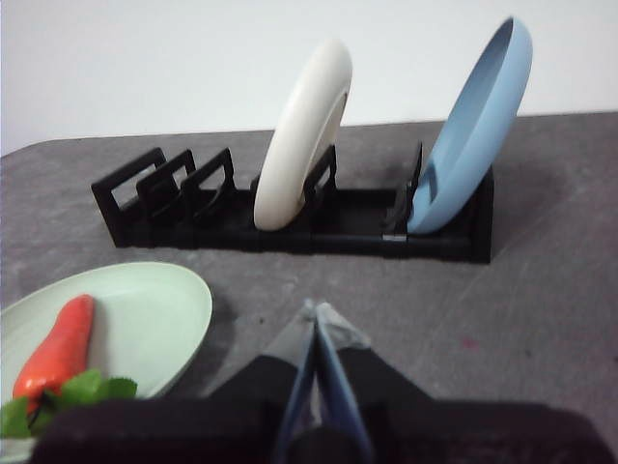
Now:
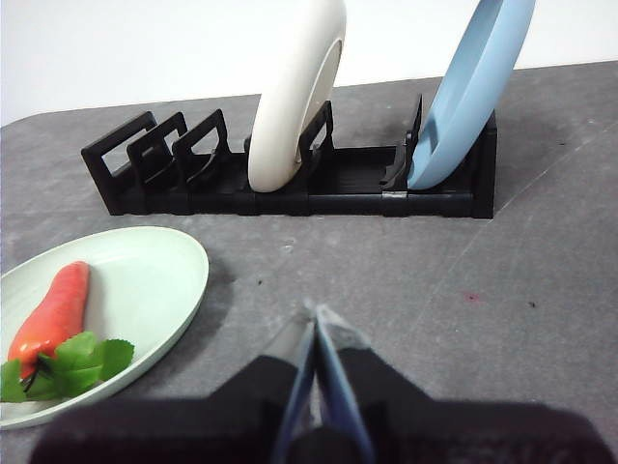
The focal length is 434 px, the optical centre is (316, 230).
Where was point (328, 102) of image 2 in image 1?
[332, 146]
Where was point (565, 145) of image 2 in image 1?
[560, 193]
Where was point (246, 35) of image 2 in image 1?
[254, 75]
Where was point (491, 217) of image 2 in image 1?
[488, 262]
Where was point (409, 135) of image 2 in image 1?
[410, 183]
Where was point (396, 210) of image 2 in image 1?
[396, 252]
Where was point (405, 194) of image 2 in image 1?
[404, 238]
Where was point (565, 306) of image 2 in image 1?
[559, 357]
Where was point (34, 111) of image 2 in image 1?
[43, 139]
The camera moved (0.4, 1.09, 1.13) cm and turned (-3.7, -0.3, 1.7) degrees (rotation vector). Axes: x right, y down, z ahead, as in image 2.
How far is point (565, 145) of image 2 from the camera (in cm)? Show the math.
Same point in image 1: (560, 193)
Lens distortion: small
With the camera's turn undone = (560, 193) rotated by (3.7, 0.3, -1.7) degrees = (563, 157)
Shift in y = 157 - 145 = 12 px
Pixels from centre = 157 - 230 = -73 px
Depth = (focal length · move down - pixels from centre · move ahead) / shift = (434 · 1.09 - (-73) · 1.13) / 12 = (473.06 - (-82.49)) / 12 = 555.55 / 12 = 46.3 cm
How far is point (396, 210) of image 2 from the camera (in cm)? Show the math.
Same point in image 1: (396, 252)
Lens distortion: small
With the camera's turn undone = (396, 252) rotated by (3.7, 0.3, -1.7) degrees = (398, 222)
Shift in y = 222 - 210 = 12 px
Pixels from centre = 222 - 230 = -8 px
Depth = (focal length · move down - pixels from centre · move ahead) / shift = (434 · 1.09 - (-8) · 1.13) / 12 = (473.06 - (-9.04)) / 12 = 482.1 / 12 = 40.2 cm
